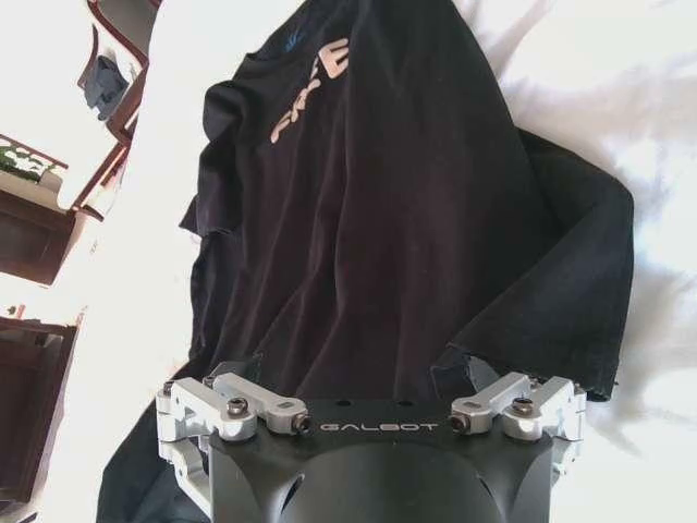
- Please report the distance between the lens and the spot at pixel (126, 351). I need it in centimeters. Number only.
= 59.8
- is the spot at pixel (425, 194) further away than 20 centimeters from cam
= Yep
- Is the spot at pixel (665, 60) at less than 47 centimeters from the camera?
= Yep
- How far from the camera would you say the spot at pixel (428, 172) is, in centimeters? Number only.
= 29.5
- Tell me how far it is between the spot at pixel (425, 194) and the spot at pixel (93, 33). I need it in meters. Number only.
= 4.025
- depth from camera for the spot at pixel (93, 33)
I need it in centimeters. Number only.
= 330.2
